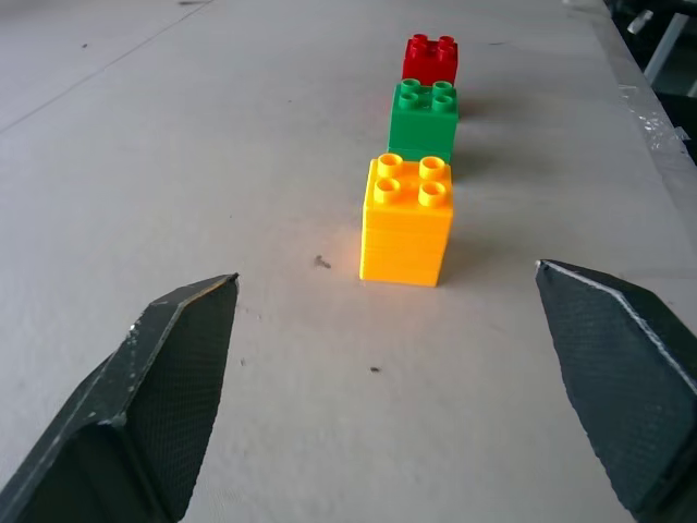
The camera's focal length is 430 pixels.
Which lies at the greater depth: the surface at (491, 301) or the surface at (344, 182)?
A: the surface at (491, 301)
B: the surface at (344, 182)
B
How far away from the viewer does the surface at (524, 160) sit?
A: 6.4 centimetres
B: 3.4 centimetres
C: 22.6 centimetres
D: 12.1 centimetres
C
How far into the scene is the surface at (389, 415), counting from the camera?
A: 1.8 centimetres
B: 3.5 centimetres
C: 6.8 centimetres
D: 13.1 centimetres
D
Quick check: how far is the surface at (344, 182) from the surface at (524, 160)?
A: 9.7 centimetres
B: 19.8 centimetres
A
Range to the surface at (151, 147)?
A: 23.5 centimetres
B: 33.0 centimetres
A
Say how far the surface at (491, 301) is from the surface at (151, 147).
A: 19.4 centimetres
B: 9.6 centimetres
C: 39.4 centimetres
A
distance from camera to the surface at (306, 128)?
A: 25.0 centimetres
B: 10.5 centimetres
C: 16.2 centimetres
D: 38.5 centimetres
A
